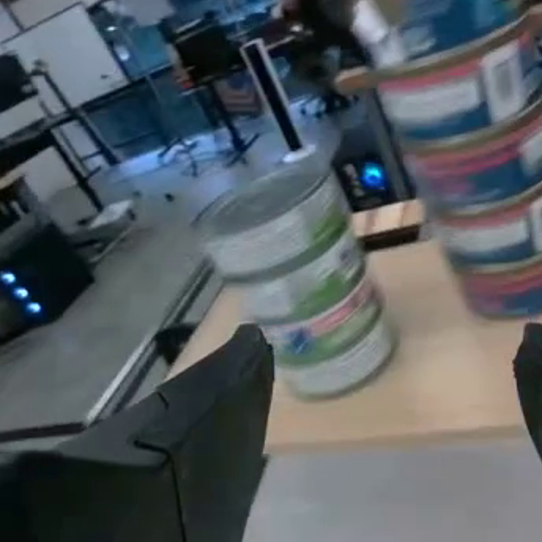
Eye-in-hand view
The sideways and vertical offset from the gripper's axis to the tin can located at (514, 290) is 9 cm to the right and 6 cm down.
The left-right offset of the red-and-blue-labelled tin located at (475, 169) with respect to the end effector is 6 cm to the right.
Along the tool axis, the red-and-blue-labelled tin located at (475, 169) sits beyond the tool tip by 17 cm.
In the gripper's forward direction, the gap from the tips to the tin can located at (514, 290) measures 18 cm.
